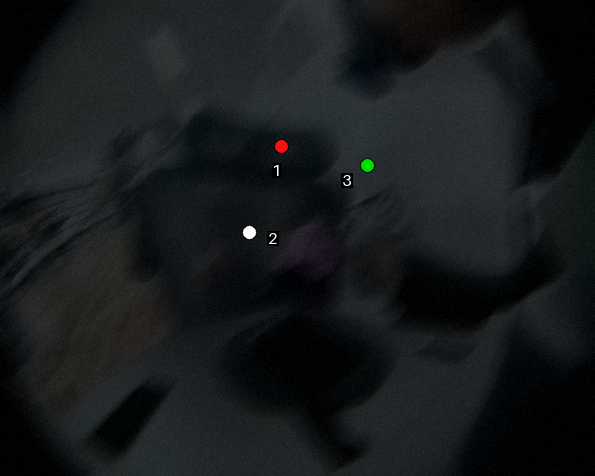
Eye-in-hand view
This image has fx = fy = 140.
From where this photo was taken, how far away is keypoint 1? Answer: Keypoint 1 has a depth from the camera of 13.1 in.
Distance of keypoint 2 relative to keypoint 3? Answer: The real-world distance between keypoint 3 and keypoint 2 is approximately 17.9 in.
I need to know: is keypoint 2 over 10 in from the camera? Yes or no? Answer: yes
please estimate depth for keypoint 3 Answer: The camera is separated from keypoint 3 by 17.2 in.
